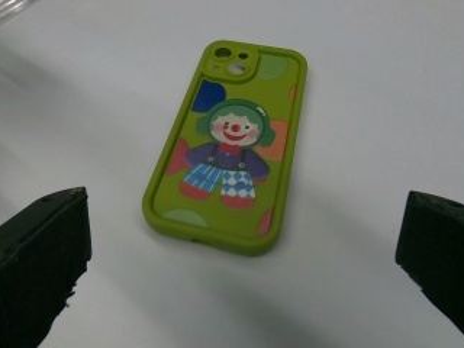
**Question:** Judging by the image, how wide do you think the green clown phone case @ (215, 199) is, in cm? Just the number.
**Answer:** 7.4

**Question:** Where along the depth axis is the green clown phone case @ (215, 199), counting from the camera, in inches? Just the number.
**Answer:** 6.7

